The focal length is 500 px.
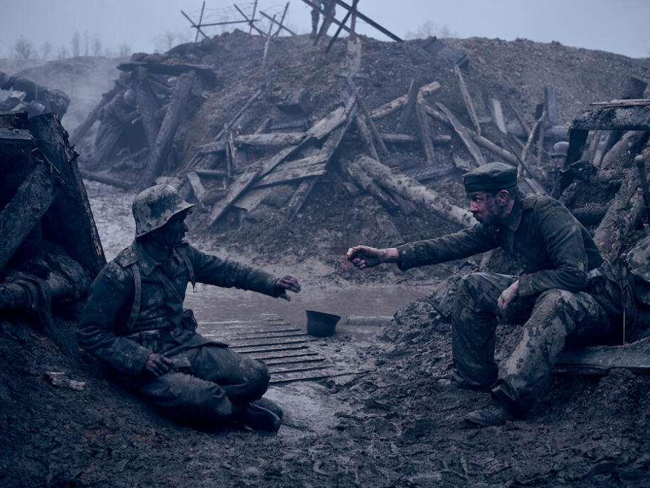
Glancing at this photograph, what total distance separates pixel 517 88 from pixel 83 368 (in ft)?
53.4

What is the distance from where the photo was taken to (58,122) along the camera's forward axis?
4285 millimetres

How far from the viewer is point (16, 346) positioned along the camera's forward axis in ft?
10.8

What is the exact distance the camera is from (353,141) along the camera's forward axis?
11.7m

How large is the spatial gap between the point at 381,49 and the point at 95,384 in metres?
14.2

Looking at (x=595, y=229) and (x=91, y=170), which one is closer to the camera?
(x=595, y=229)

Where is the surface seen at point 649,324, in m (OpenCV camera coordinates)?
(2.42, 0.60, 3.73)

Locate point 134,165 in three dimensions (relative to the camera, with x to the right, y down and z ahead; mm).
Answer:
(-5943, -2453, 15570)

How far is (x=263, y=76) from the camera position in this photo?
16.2m

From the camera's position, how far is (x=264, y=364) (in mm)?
3822

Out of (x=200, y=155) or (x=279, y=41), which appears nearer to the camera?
(x=200, y=155)

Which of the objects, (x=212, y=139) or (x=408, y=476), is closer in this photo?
(x=408, y=476)

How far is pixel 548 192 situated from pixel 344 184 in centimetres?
431

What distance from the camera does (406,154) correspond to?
12.0 m

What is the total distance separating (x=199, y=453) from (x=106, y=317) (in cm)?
108

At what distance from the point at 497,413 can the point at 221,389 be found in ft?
6.18

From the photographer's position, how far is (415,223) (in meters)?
10.2

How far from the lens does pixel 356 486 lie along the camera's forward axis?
2775 mm

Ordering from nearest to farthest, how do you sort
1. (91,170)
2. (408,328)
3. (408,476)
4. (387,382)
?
1. (408,476)
2. (387,382)
3. (408,328)
4. (91,170)

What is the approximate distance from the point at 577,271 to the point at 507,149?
10.3 metres

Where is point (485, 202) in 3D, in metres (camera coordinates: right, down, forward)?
(1.23, -0.32, 3.84)

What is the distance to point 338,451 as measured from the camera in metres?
3.27

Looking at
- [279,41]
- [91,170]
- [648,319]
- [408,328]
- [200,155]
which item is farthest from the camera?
[279,41]
